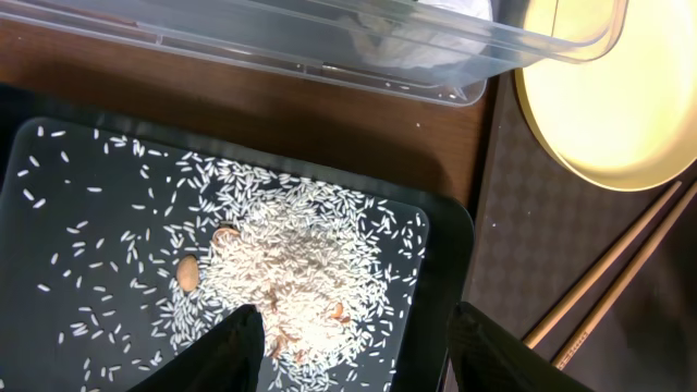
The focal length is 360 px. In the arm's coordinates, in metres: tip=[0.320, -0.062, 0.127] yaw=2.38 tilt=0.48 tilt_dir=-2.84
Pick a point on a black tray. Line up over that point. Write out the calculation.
Black tray: pixel (443, 266)
Spot straight below the gripper: (299, 243)
Error right in the picture ≈ 0.094 m
Error up in the picture ≈ -0.017 m
Picture right, in the arm's axes = (cos(yaw), sin(yaw)) = (cos(2.38), sin(2.38)) = (-0.724, 0.690)
Picture up, in the arm's axes = (-sin(yaw), cos(yaw)) = (-0.690, -0.724)
Move = error right × picture right + error up × picture up = 0.094 × (-0.724, 0.690) + (-0.017) × (-0.690, -0.724) = (-0.056, 0.077) m
Target = tip + move = (0.320, -0.062) + (-0.056, 0.077) = (0.264, 0.015) m
Length of the move = √((-0.056)² + 0.077²) = 0.095 m
Lined up before the move (within 0.02 m)? 0.095 ≥ 0.02, so no
